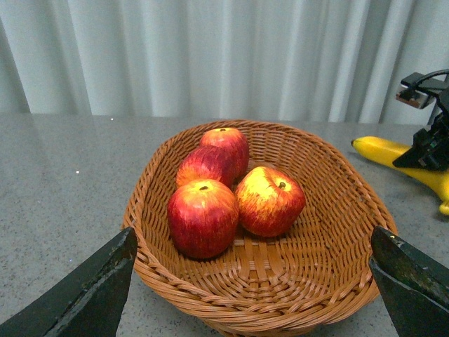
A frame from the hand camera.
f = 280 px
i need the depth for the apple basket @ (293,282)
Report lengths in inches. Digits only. 9.5
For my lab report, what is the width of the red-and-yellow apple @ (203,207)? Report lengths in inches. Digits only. 2.4
